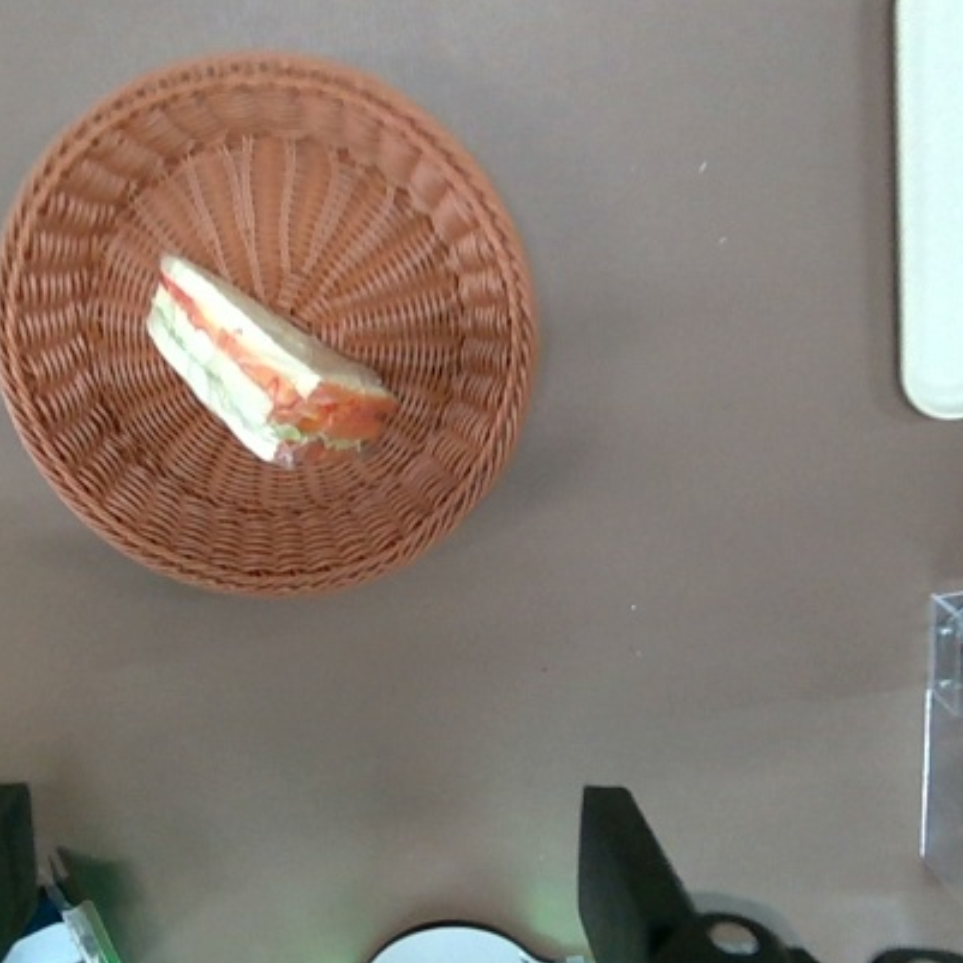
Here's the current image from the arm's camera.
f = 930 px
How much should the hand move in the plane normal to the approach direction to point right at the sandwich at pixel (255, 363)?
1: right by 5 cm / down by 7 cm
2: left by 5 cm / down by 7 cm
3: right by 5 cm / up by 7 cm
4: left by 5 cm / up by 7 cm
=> 4
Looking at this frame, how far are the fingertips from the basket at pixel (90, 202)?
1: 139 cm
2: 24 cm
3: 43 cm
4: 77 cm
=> 3
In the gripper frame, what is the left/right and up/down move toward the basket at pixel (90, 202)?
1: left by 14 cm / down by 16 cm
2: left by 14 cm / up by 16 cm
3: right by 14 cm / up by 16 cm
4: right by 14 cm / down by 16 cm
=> 2
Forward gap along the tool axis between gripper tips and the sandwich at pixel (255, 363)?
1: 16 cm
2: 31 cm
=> 2
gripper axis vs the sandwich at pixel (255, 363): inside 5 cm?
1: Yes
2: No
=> 2
